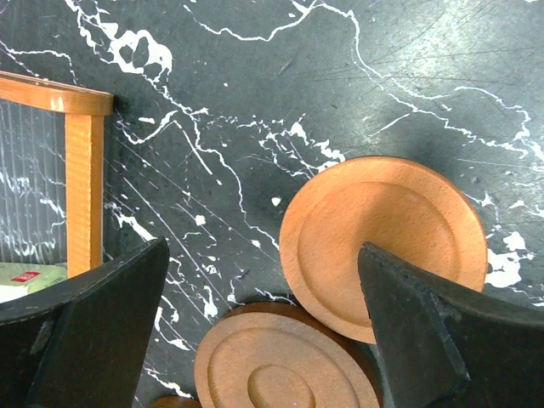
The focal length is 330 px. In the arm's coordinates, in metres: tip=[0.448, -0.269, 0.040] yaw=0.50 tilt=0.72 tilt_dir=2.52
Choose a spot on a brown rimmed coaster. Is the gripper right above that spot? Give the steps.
Brown rimmed coaster: pixel (392, 203)
Spot straight below the gripper: (275, 236)
Error right in the image ≈ 0.054 m
Error up in the image ≈ 0.021 m
Image right, in the arm's axes = (cos(yaw), sin(yaw)) = (cos(0.50), sin(0.50)) = (0.878, 0.479)
Image up, in the arm's axes = (-sin(yaw), cos(yaw)) = (-0.479, 0.878)
Move = error right × image right + error up × image up = 0.054 × (0.878, 0.479) + 0.021 × (-0.479, 0.878) = (0.037, 0.044) m
Target = tip + move = (0.448, -0.269) + (0.037, 0.044) = (0.485, -0.225) m
Distance to move = √(0.037² + 0.044²) = 0.057 m
Lined up (within 0.02 m)? 0.057 ≥ 0.02, so no
